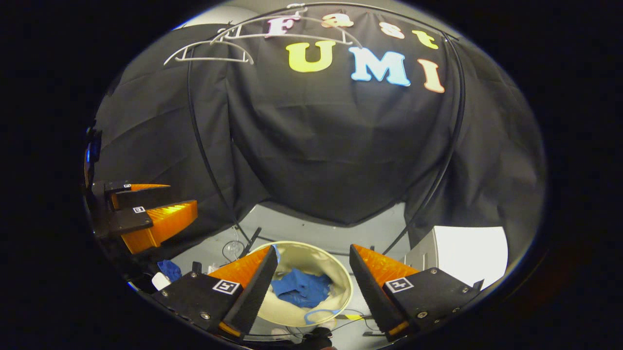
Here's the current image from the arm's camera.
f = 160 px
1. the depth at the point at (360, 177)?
Estimated at 99.2 centimeters.
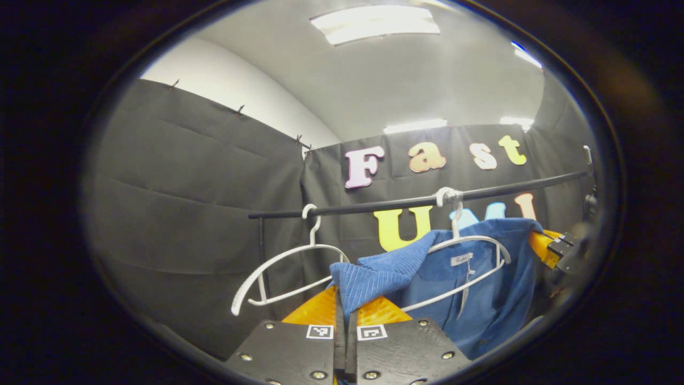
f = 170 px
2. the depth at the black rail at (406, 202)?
Estimated at 27.1 centimeters.
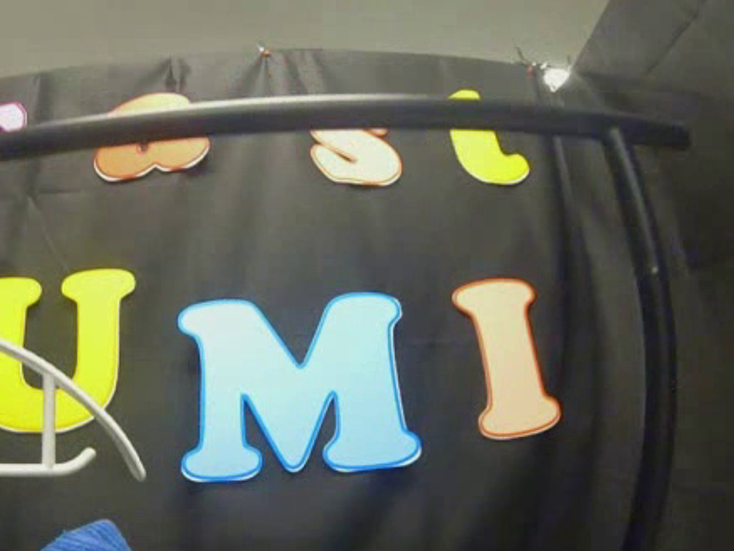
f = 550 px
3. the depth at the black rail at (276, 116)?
Estimated at 23.4 centimeters.
